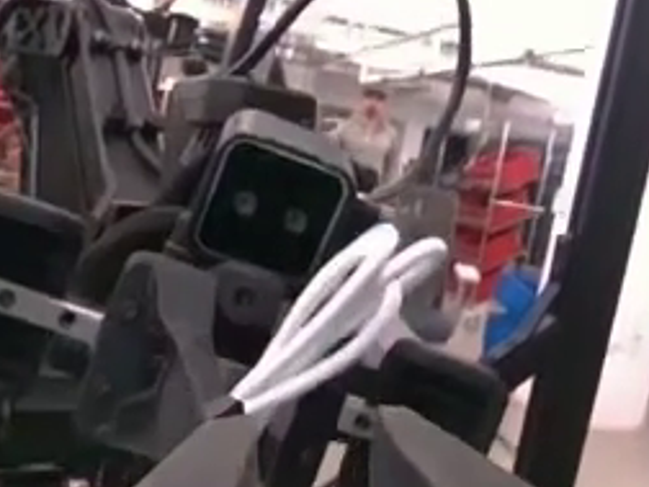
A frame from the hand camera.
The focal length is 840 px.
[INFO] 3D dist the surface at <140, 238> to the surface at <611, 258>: 15.0 inches.
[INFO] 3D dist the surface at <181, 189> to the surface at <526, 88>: 183.3 inches.
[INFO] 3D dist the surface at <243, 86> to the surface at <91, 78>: 6.6 inches.
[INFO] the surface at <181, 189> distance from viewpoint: 12.2 inches.
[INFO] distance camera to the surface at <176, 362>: 8.8 inches.
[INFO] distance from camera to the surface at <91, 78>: 18.0 inches.
